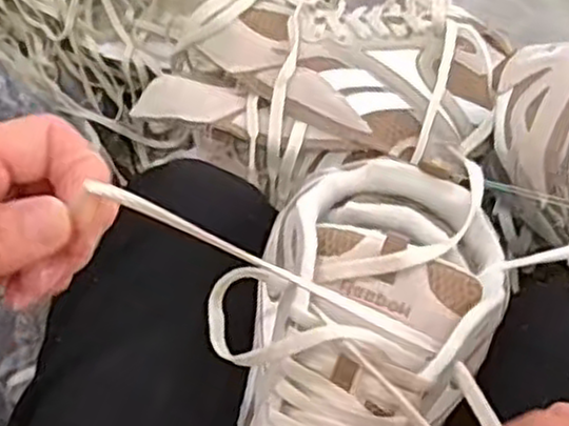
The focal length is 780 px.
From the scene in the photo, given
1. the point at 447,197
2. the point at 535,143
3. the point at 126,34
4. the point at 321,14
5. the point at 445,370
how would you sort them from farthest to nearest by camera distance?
1. the point at 126,34
2. the point at 321,14
3. the point at 535,143
4. the point at 447,197
5. the point at 445,370

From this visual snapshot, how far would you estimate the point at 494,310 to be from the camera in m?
0.368

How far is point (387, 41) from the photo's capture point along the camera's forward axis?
1.680ft

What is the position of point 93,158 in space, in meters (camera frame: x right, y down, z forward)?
(-0.063, -0.018, 0.257)

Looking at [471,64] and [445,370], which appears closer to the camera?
[445,370]

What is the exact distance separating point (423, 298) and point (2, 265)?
0.194 meters

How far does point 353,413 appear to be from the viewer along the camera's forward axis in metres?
0.363

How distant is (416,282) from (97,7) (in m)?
0.557

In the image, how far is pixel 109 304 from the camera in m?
0.405

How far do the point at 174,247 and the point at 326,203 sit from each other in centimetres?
8.1

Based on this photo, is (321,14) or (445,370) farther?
(321,14)

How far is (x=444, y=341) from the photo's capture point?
354mm

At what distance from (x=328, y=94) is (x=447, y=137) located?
81 millimetres

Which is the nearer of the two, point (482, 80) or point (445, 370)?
point (445, 370)

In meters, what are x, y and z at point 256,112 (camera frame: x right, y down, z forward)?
(-0.018, -0.065, 0.502)

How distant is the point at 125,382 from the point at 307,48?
245 millimetres

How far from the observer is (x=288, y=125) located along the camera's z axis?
500 millimetres

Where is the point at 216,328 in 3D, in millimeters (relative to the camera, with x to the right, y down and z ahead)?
(-33, 57, 386)

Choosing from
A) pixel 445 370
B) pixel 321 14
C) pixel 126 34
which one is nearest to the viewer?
pixel 445 370

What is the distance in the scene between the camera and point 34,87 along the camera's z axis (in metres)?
0.778

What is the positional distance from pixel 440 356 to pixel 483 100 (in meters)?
0.215

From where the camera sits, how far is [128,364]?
0.403m

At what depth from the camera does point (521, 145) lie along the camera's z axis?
482 mm
